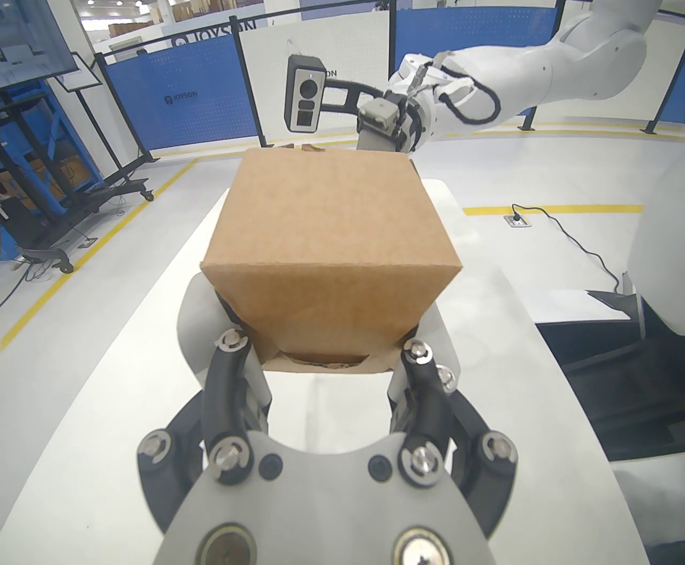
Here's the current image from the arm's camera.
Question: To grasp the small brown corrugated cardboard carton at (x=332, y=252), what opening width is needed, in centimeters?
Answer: 7.3 centimeters

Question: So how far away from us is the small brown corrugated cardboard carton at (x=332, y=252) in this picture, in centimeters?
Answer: 7.4 centimeters

